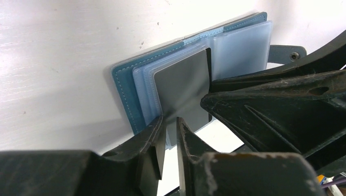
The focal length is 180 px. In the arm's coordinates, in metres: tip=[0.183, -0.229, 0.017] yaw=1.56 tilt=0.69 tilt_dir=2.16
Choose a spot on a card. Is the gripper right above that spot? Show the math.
Card: pixel (184, 90)
Spot straight below the gripper: (167, 117)
Gap right in the image: about 0.017 m
Gap up in the image: about 0.021 m
Image right, in the arm's axes = (cos(yaw), sin(yaw)) = (cos(1.56), sin(1.56)) = (0.011, 1.000)
Image up, in the arm's axes = (-sin(yaw), cos(yaw)) = (-1.000, 0.011)
Move = gap right * image right + gap up * image up = 0.017 * (0.011, 1.000) + 0.021 * (-1.000, 0.011) = (-0.021, 0.017) m
Target = tip + move = (0.183, -0.229) + (-0.021, 0.017) = (0.162, -0.212) m
Distance to move = sqrt((-0.021)^2 + 0.017^2) = 0.027 m
Lined up (within 0.02 m)? 0.027 >= 0.02, so no
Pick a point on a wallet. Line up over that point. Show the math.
Wallet: pixel (124, 94)
Spot straight below the gripper: (167, 117)
Gap right in the image: about -0.031 m
Gap up in the image: about 0.030 m
Image right, in the arm's axes = (cos(yaw), sin(yaw)) = (cos(1.56), sin(1.56)) = (0.011, 1.000)
Image up, in the arm's axes = (-sin(yaw), cos(yaw)) = (-1.000, 0.011)
Move = gap right * image right + gap up * image up = -0.031 * (0.011, 1.000) + 0.030 * (-1.000, 0.011) = (-0.030, -0.031) m
Target = tip + move = (0.183, -0.229) + (-0.030, -0.031) = (0.153, -0.260) m
Distance to move = sqrt((-0.030)^2 + (-0.031)^2) = 0.043 m
Lined up before moving (within 0.02 m)? 0.043 >= 0.02, so no
